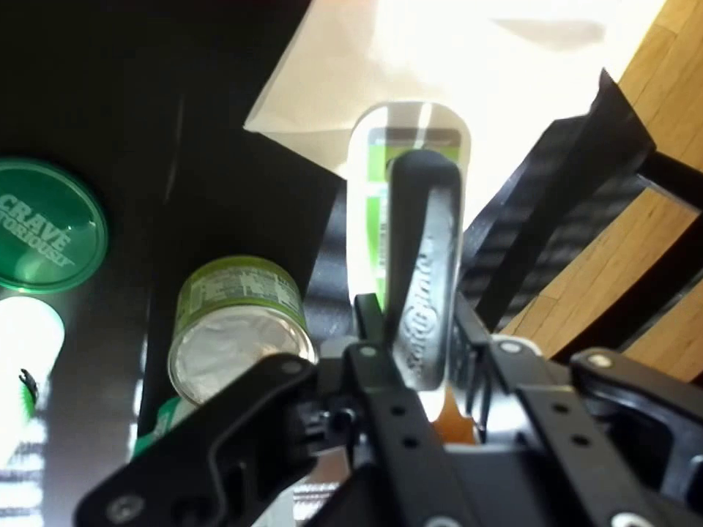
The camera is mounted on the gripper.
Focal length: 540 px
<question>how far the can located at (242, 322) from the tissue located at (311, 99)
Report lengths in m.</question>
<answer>0.133</answer>
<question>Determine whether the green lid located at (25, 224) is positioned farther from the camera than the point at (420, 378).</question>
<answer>yes</answer>
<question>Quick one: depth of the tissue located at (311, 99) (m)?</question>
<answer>0.305</answer>
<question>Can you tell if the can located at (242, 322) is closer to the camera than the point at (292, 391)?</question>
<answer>no</answer>
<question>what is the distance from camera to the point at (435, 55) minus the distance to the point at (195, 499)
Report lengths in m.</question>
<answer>0.223</answer>
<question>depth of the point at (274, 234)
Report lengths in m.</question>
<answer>0.347</answer>
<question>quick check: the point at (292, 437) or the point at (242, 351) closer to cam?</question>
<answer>point at (292, 437)</answer>
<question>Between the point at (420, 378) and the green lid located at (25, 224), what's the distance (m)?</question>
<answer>0.266</answer>
